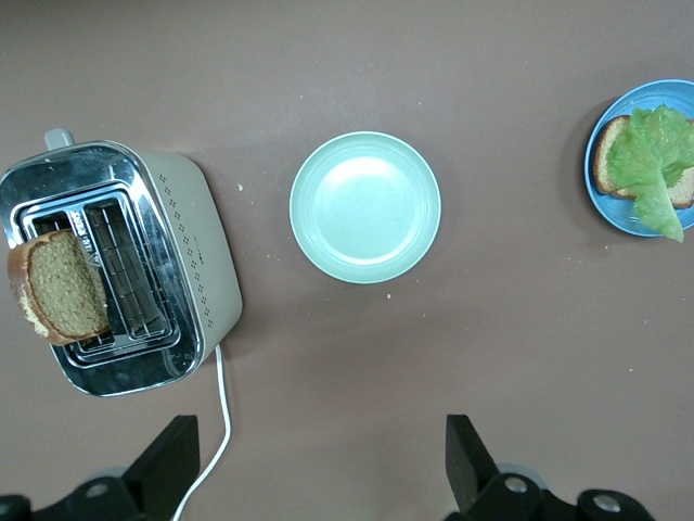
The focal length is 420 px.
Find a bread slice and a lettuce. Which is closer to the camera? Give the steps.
Bread slice: at (59, 290), depth ≈ 38.4 cm
Lettuce: at (648, 156), depth ≈ 50.7 cm
Comparison: 38.4 < 50.7
Answer: bread slice
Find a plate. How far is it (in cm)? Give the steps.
Position in the image: (364, 201)
Opposite edges: (311, 261), (418, 154)
Size in the image = √((418 − 311)² + (261 − 154)²) = 151 px
Physical size ≈ 19.7 cm
Distance from the camera = focal length × physical size ÷ size in the image = 420 × 19.7 ÷ 151 = 54.8 cm
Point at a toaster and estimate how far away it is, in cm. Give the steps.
Position in the image: (138, 205)
Opposite edges: (79, 143), (174, 380)
Size in the image = √((174 − 79)² + (380 − 143)²) = 255 px
Physical size ≈ 24.4 cm
Distance from the camera = focal length × physical size ÷ size in the image = 420 × 24.4 ÷ 255 = 40.2 cm
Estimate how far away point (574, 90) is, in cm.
54.8
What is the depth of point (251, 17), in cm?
53.0
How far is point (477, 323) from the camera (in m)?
0.60
